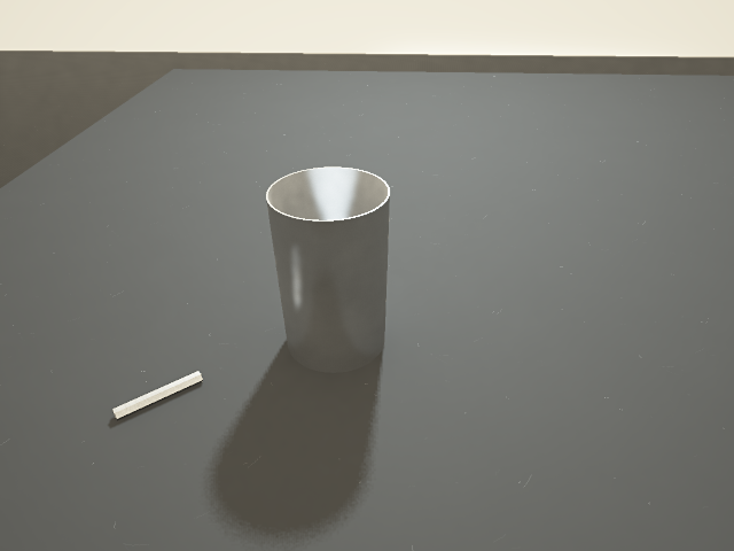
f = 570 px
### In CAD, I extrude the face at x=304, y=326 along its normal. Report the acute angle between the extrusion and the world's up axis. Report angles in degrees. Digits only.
89

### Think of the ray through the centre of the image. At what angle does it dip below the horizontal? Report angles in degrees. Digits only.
34

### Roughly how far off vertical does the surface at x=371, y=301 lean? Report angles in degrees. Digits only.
1

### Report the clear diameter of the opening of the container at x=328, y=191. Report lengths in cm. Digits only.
8.0

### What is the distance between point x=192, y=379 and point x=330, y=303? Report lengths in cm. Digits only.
11.7

